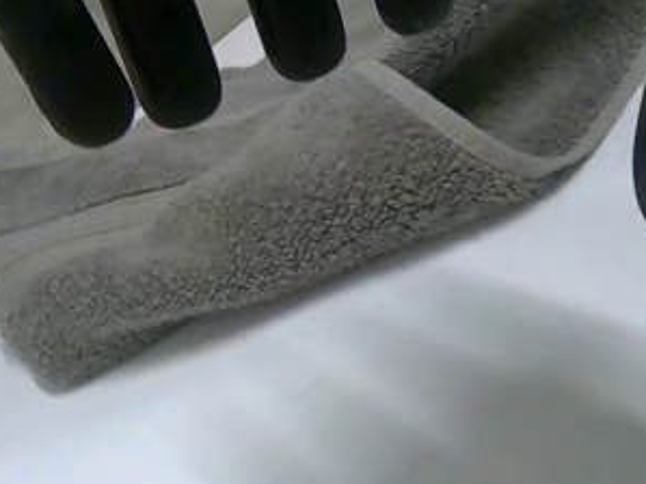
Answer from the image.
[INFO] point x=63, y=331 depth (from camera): 38 centimetres
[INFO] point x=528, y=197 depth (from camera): 32 centimetres
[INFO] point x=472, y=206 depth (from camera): 32 centimetres
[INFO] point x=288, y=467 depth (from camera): 28 centimetres
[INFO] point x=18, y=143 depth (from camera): 71 centimetres
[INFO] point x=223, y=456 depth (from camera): 30 centimetres
